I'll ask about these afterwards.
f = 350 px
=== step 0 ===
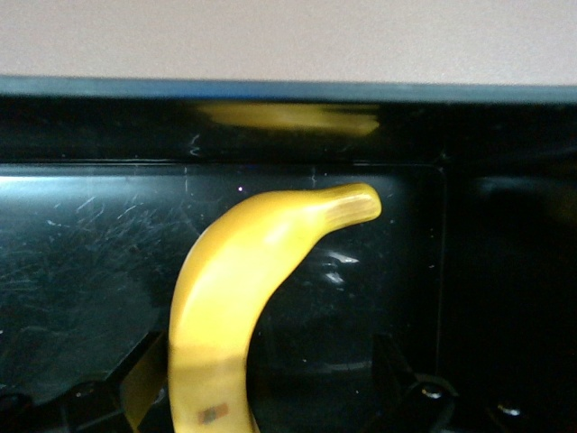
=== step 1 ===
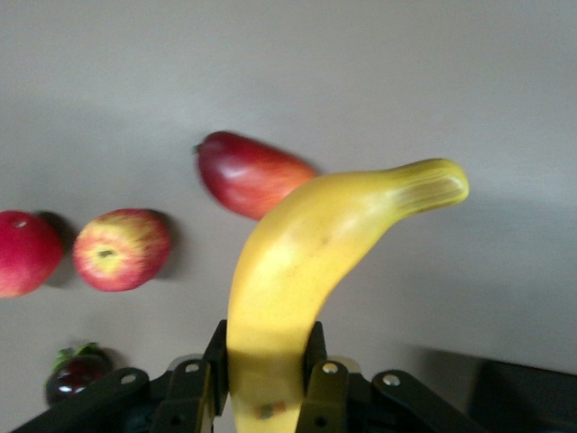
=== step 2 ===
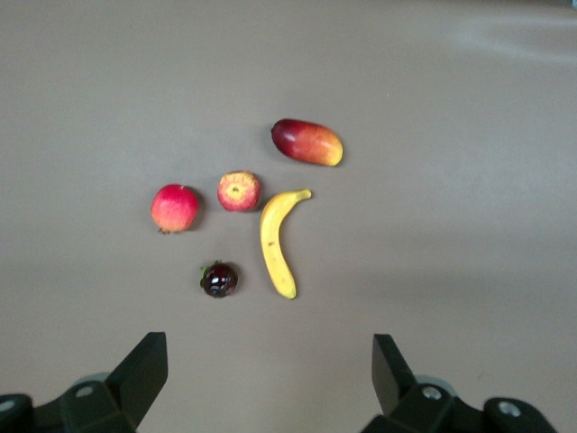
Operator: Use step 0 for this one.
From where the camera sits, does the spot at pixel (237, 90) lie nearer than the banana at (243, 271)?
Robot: yes
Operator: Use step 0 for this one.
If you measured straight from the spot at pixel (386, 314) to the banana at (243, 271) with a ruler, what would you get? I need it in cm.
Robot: 8.4 cm
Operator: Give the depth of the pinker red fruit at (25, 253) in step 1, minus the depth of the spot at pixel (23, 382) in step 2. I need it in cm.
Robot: -36.0 cm
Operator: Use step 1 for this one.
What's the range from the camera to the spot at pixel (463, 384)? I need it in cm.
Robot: 34.1 cm
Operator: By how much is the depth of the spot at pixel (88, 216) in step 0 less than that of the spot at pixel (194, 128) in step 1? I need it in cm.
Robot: 16.4 cm
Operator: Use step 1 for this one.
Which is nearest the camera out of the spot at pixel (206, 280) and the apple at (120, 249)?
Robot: the apple at (120, 249)
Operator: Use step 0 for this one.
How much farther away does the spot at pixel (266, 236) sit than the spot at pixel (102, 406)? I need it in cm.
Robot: 3.8 cm
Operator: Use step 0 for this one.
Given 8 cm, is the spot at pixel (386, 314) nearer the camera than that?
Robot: no
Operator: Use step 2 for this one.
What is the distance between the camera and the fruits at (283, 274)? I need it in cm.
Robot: 59.5 cm
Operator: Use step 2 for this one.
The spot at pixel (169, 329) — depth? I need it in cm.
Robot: 64.5 cm
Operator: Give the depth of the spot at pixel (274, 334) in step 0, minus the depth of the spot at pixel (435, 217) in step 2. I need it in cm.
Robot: -43.7 cm
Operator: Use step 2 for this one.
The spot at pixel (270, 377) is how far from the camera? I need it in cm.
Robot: 64.5 cm
